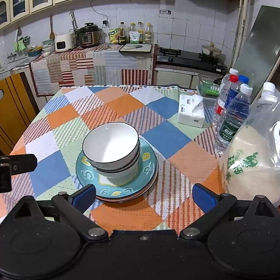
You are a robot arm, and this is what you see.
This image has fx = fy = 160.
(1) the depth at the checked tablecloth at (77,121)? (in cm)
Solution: 58.1
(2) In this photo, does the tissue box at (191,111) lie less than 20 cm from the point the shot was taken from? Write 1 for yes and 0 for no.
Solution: 0
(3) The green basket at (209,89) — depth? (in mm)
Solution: 582
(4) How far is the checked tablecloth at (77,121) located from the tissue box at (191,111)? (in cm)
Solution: 42.0
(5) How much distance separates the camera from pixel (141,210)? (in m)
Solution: 0.344
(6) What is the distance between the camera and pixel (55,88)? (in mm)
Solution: 1572
